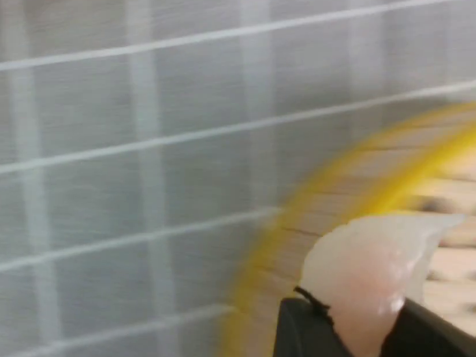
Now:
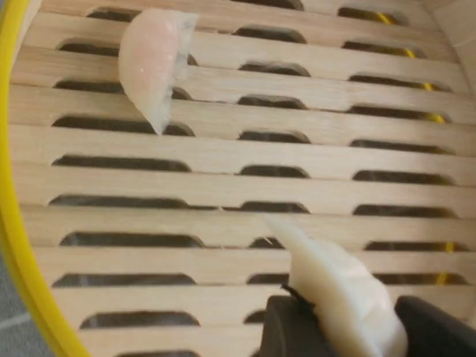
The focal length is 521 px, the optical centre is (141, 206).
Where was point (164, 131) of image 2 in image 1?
hidden
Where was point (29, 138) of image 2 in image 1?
hidden
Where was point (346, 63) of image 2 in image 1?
out of view
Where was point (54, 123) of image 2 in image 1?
hidden
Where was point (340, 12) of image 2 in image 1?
out of view
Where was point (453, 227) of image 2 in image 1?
out of view
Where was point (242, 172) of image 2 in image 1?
out of view
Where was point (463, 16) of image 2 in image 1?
out of view
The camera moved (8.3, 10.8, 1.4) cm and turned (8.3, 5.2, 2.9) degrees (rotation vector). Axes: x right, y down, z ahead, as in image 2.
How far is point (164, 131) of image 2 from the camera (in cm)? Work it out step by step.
Same point in image 1: hidden, so can't triangulate
Depth by eye ≈ 20.3 cm
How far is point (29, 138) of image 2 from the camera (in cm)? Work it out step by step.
Same point in image 1: hidden, so can't triangulate
Depth by eye ≈ 18.5 cm
